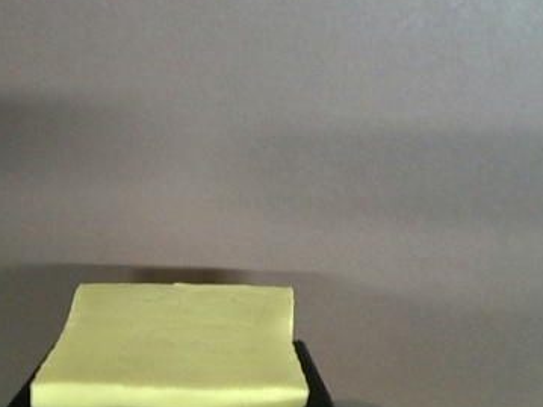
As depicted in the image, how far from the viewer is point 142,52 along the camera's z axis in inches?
7.31

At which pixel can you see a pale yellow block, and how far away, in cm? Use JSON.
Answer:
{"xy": [177, 366], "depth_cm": 13.3}

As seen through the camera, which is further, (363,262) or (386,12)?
(363,262)

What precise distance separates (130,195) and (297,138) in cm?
6.0

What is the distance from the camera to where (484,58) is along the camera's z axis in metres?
0.20

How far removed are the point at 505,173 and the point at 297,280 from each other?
0.08 meters

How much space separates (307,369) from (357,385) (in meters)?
0.09

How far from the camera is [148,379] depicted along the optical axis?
4.99 inches

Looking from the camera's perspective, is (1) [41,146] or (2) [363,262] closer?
(1) [41,146]

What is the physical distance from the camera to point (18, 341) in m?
0.21

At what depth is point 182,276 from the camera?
8.19 inches

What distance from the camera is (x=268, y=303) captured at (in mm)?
171

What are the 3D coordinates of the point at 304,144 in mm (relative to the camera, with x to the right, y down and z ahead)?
(11, -20, 198)

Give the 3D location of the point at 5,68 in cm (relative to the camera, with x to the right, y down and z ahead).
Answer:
(-8.8, -4.4, 18.3)

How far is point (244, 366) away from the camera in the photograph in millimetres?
135

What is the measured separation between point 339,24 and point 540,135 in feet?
0.26

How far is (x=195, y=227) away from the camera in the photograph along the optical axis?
0.667ft
